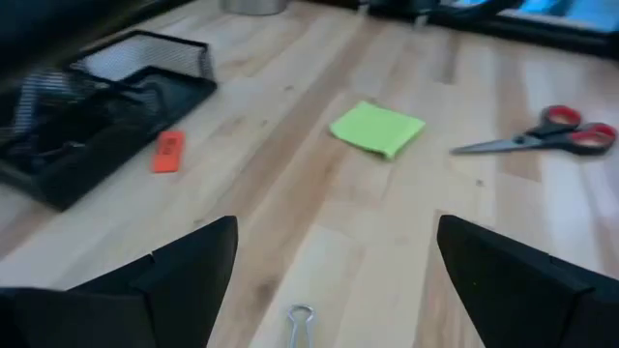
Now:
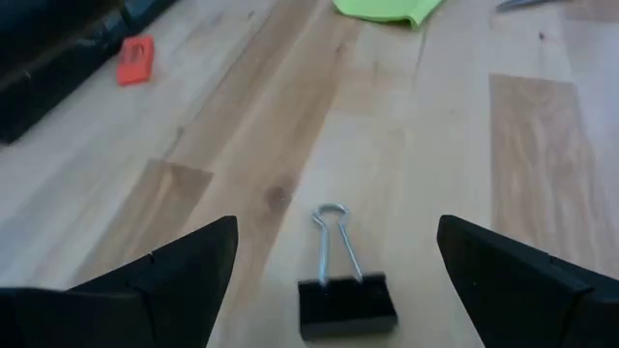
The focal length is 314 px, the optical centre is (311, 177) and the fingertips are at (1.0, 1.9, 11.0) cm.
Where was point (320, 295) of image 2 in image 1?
out of view
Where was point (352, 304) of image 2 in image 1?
out of view
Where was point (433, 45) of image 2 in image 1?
[400, 177]
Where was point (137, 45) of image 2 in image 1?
[171, 139]
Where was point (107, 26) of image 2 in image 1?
[149, 114]
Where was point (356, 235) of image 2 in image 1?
[317, 333]
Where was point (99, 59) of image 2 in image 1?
[140, 143]
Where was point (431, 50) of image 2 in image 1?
[397, 181]
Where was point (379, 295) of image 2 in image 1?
out of view
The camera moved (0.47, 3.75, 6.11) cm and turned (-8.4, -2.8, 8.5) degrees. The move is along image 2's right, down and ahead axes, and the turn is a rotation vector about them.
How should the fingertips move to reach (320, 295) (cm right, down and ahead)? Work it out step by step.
In image 1: out of view, so can't triangulate
Depth by eye ≈ 11.0 cm
Right of the camera = (x - centre x) * depth / focal length = (320 - 311) * 11.0 / 314 = 0.3 cm
Down from the camera = (y - centre y) * depth / focal length = (295 - 177) * 11.0 / 314 = 4.1 cm
Offset = (right, down, depth) - fingertips = (0.3, 4.1, 11.0) - (1.0, 1.9, 11.0) = (-0.7, 2.2, 0.0) cm
Between the fingers? no
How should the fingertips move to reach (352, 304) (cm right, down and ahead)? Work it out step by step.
In image 1: out of view, so can't triangulate
Depth by eye ≈ 10.7 cm
Right of the camera = (x - centre x) * depth / focal length = (352 - 311) * 10.7 / 314 = 1.4 cm
Down from the camera = (y - centre y) * depth / focal length = (304 - 177) * 10.7 / 314 = 4.3 cm
Offset = (right, down, depth) - fingertips = (1.4, 4.3, 10.7) - (1.0, 1.9, 11.0) = (0.4, 2.4, -0.3) cm
Between the fingers? no
